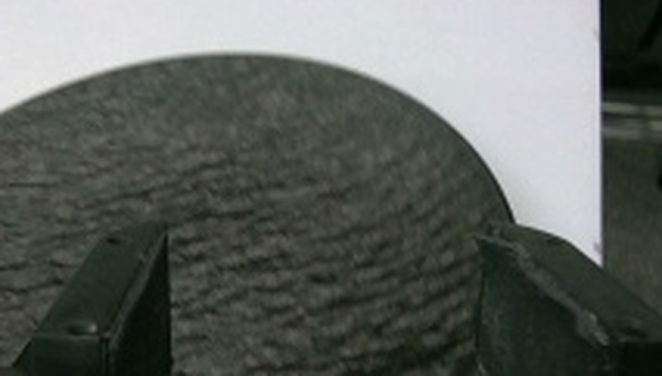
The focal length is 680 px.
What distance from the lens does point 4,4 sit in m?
0.38

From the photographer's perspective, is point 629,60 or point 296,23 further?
point 629,60

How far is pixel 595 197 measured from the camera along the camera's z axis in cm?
23.0

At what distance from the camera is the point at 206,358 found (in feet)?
0.58

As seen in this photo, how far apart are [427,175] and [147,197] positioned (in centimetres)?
9.5

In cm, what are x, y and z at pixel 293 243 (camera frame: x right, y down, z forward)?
(-1.2, 1.7, 20.4)

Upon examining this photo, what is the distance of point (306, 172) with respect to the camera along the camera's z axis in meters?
0.22

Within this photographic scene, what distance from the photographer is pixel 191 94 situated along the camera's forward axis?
0.26 m

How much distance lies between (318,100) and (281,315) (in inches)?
3.49

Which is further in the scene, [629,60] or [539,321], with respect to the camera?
[629,60]

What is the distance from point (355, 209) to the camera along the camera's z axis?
0.21 m

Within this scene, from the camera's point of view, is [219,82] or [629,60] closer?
[219,82]

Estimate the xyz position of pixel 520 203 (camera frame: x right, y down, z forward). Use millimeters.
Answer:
(62, 5, 230)

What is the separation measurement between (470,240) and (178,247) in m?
0.09

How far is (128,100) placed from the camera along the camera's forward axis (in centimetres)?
25.8

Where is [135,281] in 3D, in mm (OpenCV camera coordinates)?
(-24, 11, 80)

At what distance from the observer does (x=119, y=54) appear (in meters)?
0.32

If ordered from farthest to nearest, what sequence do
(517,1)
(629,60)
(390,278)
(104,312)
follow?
1. (629,60)
2. (517,1)
3. (390,278)
4. (104,312)

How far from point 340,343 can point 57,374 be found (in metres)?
0.11

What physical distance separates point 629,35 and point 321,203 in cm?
145.4

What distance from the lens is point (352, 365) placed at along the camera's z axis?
16.7cm

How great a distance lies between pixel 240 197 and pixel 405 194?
0.06m

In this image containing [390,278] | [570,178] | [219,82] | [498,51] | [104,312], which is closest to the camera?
[104,312]
